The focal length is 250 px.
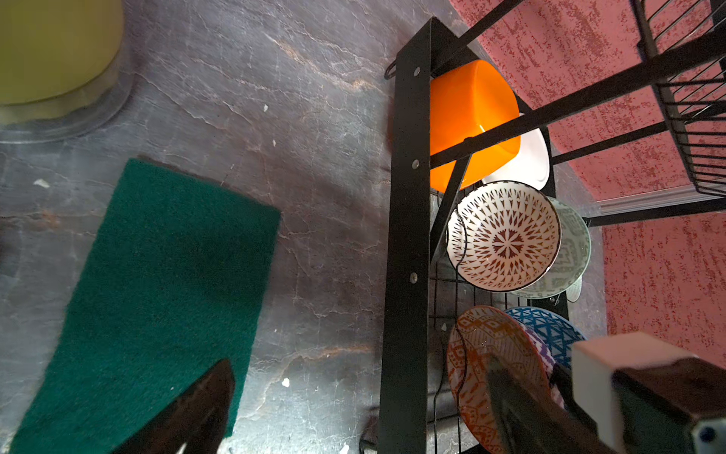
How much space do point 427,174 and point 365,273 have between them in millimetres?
106

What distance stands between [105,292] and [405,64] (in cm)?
30.5

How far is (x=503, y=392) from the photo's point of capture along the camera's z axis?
84 mm

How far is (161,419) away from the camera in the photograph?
0.067 meters

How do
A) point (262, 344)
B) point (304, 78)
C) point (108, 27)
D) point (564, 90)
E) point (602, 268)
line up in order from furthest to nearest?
point (602, 268)
point (564, 90)
point (304, 78)
point (262, 344)
point (108, 27)

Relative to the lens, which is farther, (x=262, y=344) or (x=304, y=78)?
(x=304, y=78)

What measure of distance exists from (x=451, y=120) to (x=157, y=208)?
23.7 cm

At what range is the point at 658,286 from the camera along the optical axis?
632mm

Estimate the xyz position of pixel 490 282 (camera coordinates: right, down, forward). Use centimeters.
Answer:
(14.5, 5.9, 28.3)

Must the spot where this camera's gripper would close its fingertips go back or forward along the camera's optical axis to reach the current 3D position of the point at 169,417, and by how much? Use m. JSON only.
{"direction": "back", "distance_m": 0.027}

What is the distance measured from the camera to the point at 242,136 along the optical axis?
20.7 centimetres

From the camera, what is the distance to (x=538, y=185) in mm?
332

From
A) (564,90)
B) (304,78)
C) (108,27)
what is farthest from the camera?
(564,90)

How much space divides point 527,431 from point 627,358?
5.1 cm

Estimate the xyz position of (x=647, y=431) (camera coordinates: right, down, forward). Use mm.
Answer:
(90, 60, 79)

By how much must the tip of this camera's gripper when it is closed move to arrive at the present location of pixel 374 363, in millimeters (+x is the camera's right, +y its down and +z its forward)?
(15, 73, 151)

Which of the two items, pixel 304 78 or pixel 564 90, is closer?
pixel 304 78

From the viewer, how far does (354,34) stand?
293 millimetres

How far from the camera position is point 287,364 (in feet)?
0.658

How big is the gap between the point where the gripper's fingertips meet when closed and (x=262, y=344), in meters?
0.127

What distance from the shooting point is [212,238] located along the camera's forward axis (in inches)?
7.01

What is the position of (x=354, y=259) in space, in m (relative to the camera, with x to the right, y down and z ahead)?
(-0.005, 0.031, 0.249)

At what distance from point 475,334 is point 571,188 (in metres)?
0.569

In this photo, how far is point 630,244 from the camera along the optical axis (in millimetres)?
705

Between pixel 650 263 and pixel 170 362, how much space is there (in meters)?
1.005

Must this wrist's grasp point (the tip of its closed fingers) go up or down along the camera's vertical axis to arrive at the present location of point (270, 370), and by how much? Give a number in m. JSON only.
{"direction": "down", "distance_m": 0.052}

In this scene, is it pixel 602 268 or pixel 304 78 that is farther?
pixel 602 268
